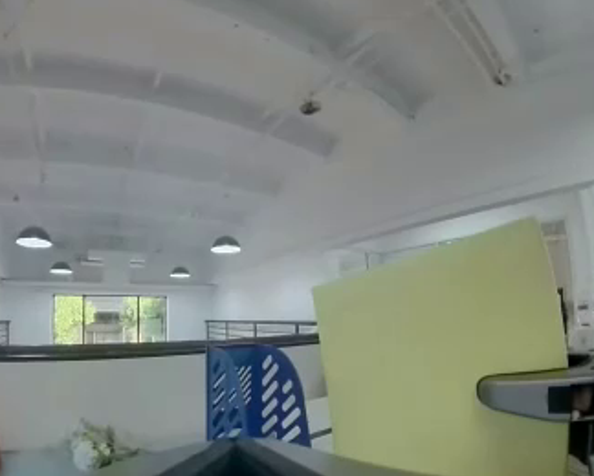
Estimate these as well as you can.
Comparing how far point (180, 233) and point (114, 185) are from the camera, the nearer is point (114, 185).
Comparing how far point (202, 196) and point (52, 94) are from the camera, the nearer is point (52, 94).
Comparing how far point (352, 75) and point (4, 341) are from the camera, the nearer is point (352, 75).
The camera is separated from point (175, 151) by 13 feet.
